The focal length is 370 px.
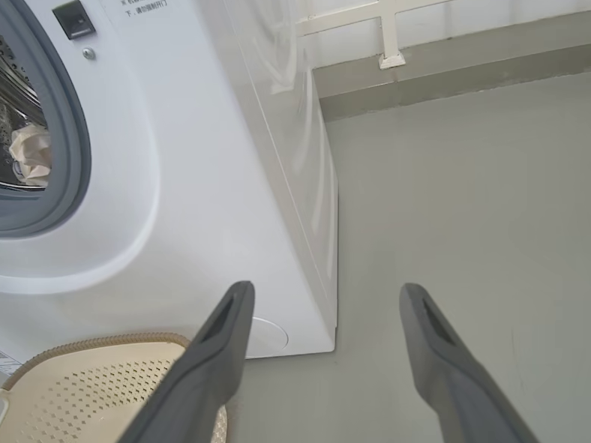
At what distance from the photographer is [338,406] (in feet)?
1.47

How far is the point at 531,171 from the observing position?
2.063 feet

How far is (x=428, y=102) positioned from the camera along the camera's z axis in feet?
2.98

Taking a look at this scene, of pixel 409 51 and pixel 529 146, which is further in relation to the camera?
pixel 409 51

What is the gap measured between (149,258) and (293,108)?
224 millimetres

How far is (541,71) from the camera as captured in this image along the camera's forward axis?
0.83m

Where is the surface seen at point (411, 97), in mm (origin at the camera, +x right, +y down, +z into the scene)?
(287, -305, 909)

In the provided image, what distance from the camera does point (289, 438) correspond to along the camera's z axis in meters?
0.44

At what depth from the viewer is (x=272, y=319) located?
436 millimetres

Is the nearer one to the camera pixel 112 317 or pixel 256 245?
pixel 256 245

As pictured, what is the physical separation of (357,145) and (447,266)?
409mm

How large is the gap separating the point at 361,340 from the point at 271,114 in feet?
1.07

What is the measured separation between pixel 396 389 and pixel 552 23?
0.99 meters

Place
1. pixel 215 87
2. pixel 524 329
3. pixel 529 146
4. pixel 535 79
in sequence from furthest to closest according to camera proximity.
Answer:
1. pixel 535 79
2. pixel 529 146
3. pixel 524 329
4. pixel 215 87

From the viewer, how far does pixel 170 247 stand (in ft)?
1.19

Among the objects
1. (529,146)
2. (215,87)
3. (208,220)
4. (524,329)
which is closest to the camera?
(215,87)

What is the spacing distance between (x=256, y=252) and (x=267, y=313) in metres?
0.11

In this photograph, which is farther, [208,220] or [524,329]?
[524,329]

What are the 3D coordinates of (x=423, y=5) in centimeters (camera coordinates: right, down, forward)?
(32.0, -54.0, 91.5)

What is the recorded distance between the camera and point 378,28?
3.250 ft

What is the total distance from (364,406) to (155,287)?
282 millimetres

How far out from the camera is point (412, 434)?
39.8cm

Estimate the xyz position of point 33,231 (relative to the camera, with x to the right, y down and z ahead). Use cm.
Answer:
(-27.2, 1.0, 39.3)
